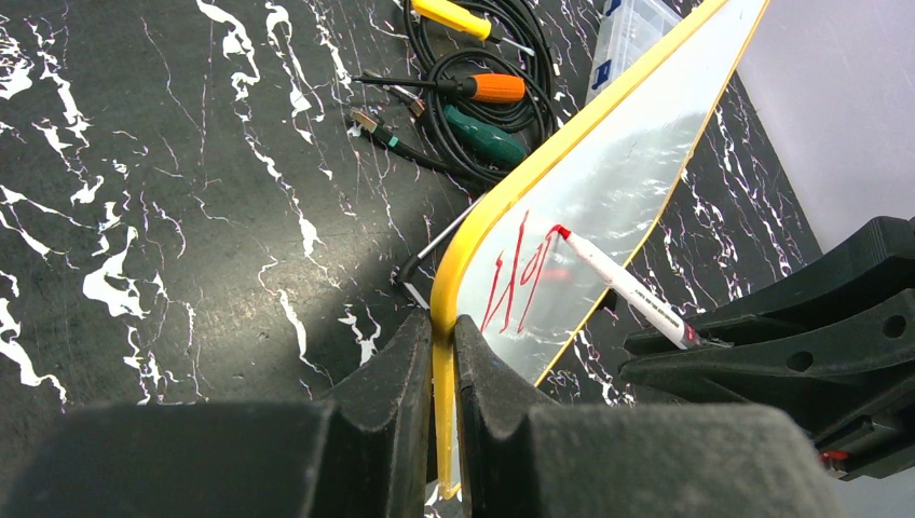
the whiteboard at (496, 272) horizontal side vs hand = right
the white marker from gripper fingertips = 8.8 centimetres
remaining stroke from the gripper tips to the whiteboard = 1.4 centimetres
